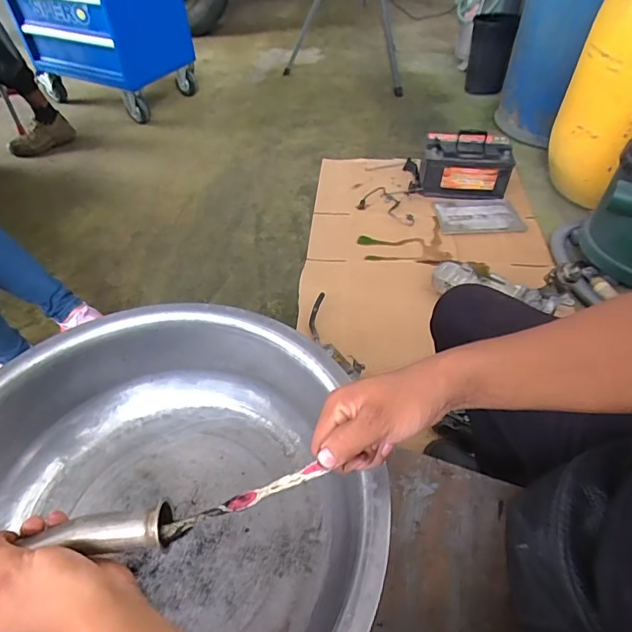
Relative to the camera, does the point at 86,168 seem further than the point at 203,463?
Yes

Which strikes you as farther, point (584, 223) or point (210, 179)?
point (210, 179)

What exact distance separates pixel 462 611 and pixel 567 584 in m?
0.196

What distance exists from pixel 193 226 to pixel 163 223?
115mm

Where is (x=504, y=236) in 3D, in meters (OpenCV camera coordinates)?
(0.636, -0.269, 1.518)

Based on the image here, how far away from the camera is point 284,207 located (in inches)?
66.34

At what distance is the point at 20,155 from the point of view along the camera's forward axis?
189.0cm

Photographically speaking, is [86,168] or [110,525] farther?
[86,168]

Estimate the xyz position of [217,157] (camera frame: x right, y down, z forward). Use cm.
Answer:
(-41.8, -67.2, 190.1)

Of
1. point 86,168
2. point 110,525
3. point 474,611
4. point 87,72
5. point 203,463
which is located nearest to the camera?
point 110,525

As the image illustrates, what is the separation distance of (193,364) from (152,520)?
31.2cm

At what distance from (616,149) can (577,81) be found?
24.3 centimetres

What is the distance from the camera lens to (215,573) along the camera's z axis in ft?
1.752

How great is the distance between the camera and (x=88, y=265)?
57.62 inches

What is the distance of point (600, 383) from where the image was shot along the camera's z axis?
365mm

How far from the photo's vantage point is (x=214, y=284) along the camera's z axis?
1379 millimetres

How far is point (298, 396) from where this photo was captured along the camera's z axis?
2.000 ft

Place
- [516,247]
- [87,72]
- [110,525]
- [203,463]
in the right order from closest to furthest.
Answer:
[110,525] < [203,463] < [516,247] < [87,72]

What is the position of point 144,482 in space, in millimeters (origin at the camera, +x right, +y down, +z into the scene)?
(-231, 224, 606)

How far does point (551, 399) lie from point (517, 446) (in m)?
0.322

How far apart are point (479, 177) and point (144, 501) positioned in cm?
150.9

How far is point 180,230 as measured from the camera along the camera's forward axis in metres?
1.574

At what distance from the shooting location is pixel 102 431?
0.642 m
